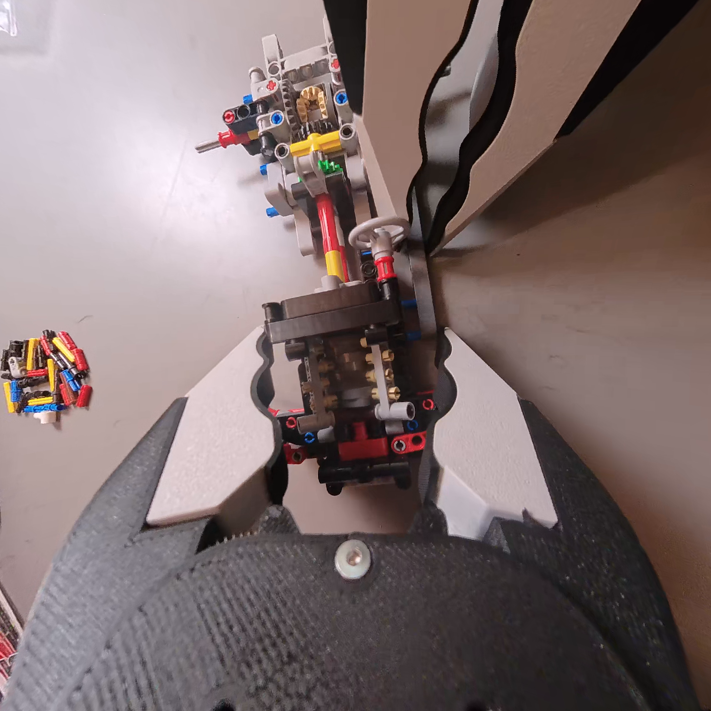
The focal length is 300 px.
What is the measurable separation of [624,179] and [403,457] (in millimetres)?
160

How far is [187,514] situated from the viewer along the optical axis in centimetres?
6.0

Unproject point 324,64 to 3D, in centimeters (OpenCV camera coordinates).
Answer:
(-1.5, -13.9, 14.3)

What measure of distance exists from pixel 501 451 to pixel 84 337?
0.873ft

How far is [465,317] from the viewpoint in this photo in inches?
5.97

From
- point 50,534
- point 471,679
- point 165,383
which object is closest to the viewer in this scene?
point 471,679

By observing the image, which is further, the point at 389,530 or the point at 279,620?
the point at 389,530

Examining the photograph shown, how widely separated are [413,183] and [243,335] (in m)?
0.124

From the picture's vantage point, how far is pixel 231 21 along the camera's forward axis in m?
0.179

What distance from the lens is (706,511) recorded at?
0.129 metres

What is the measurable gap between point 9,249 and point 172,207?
0.148 metres

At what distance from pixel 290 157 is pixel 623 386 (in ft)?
0.607

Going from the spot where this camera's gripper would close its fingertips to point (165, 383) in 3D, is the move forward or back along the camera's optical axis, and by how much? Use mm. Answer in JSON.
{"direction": "forward", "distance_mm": 42}

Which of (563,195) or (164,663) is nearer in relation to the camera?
(164,663)

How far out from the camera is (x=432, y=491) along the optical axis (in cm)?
7.4

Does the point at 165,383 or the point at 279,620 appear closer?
the point at 279,620

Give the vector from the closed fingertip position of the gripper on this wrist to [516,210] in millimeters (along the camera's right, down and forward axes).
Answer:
(78, -56, -7)

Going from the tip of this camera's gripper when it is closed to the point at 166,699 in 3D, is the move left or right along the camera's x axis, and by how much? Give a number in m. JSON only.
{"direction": "left", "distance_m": 0.023}

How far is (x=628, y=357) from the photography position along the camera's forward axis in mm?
135

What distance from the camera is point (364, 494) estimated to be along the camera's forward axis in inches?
6.49

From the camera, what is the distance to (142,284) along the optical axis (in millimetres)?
197

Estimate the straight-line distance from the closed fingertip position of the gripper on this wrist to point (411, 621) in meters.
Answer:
0.122

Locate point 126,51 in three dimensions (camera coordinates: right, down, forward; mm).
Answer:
(-151, -201, 197)

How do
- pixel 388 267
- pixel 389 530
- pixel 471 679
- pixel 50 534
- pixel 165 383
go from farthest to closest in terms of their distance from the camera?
1. pixel 50 534
2. pixel 165 383
3. pixel 389 530
4. pixel 388 267
5. pixel 471 679

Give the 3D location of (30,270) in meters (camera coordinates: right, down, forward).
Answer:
(-0.239, -0.062, 0.220)

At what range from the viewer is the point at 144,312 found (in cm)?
19.7

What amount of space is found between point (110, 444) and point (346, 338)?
19.4 cm
